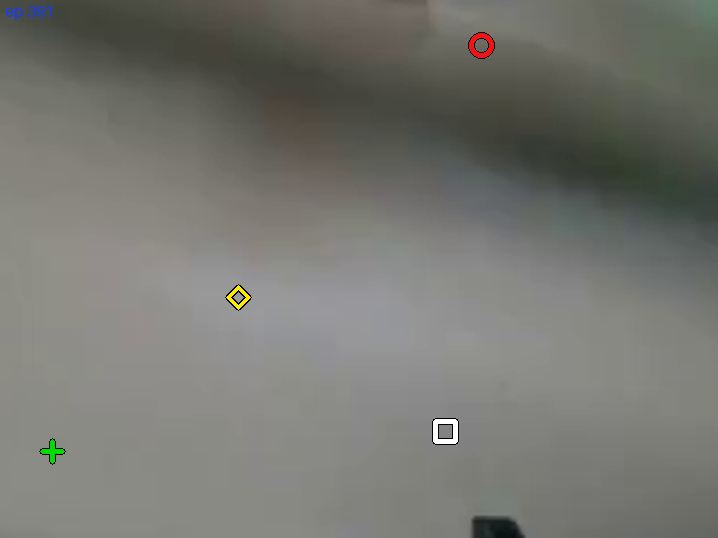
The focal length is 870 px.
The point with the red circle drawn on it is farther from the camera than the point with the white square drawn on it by 19.6 cm.
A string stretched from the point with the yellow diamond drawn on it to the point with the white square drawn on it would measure 10.9 cm.
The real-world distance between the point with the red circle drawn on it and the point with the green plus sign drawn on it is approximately 39.7 cm.
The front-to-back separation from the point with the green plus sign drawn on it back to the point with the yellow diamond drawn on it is 7.4 cm.
